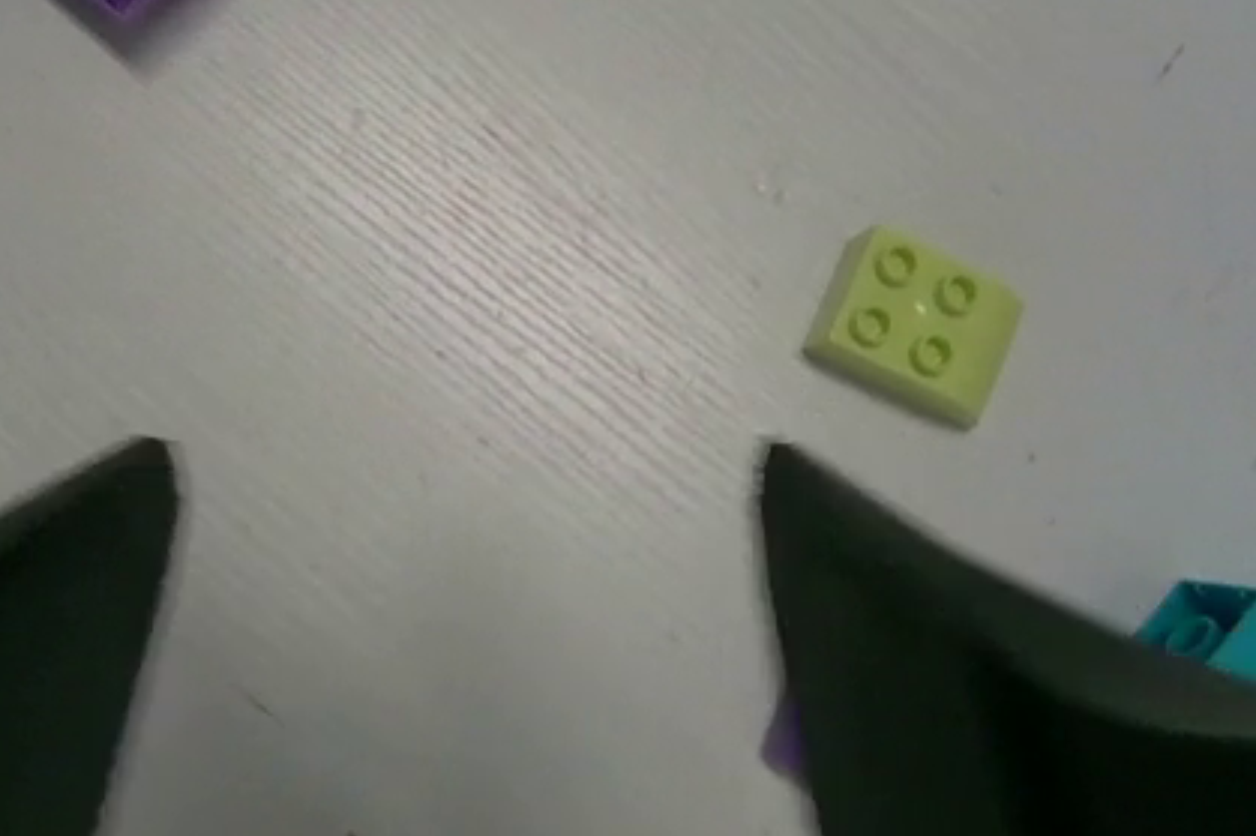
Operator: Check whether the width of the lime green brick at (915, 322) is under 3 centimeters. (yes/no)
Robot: No
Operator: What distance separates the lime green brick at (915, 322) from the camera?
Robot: Roughly 27.9 centimeters
